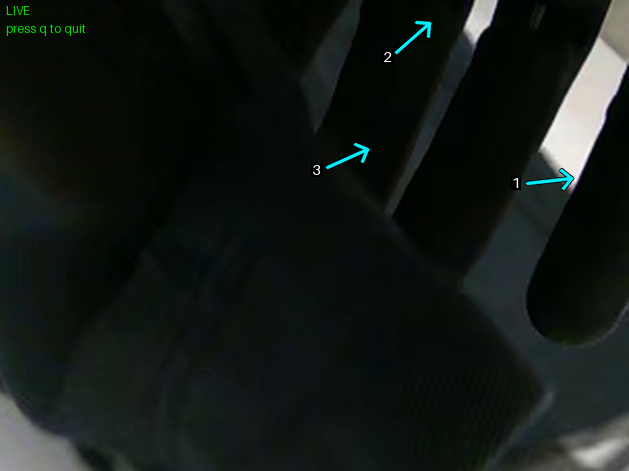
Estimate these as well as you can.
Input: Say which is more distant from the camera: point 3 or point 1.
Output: Point 1
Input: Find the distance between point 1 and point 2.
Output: 393mm
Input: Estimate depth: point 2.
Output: 135mm
